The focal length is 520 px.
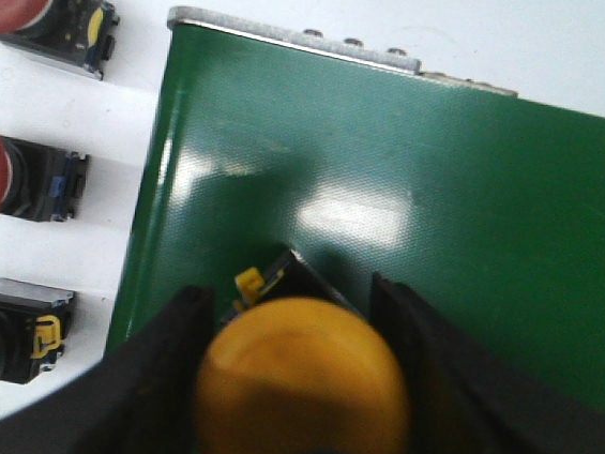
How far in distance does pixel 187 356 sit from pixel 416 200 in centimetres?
9.3

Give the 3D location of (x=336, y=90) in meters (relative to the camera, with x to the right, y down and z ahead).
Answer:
(0.011, -0.043, 0.162)

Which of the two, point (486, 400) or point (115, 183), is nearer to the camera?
point (486, 400)

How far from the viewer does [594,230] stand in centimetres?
17.0

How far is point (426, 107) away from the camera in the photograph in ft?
0.540

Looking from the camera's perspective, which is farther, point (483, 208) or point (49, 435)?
point (483, 208)

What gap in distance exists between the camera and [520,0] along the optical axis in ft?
0.767

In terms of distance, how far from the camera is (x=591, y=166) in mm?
169

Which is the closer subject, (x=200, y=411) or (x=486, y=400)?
(x=486, y=400)

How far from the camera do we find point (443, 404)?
8.7 centimetres

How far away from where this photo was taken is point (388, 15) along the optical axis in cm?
23.1

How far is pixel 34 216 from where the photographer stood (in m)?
0.190

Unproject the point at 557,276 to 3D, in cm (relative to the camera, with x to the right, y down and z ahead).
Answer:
(8.1, 1.6, 17.1)

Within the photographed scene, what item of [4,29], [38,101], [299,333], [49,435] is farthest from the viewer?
[38,101]

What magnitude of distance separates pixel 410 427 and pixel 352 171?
0.274 feet

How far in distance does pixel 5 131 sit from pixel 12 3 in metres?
0.087

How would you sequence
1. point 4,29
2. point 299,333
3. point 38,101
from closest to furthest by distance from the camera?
point 299,333 < point 4,29 < point 38,101

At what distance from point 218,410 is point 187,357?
0.039ft

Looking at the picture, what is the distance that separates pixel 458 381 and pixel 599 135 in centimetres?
12.2

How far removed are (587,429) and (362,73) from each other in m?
0.120

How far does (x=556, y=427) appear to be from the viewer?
0.226ft

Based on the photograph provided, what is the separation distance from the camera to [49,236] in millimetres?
225

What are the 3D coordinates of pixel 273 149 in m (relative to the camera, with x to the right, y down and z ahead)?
(-0.009, -0.024, 0.163)
